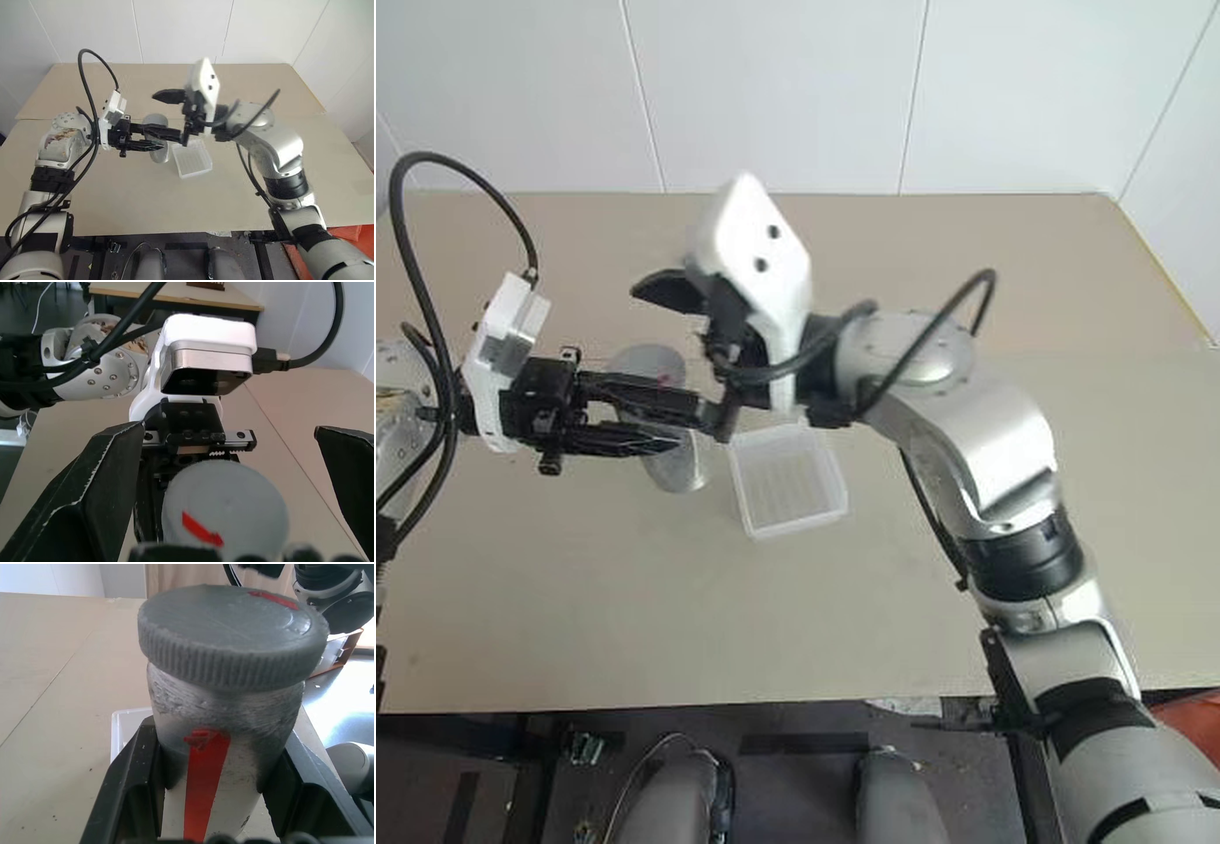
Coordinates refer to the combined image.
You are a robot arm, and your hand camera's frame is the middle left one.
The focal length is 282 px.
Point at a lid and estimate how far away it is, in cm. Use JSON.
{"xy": [224, 514], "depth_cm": 10.5}
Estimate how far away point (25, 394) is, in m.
0.223
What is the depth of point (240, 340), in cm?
13.3
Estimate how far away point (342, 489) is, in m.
0.086
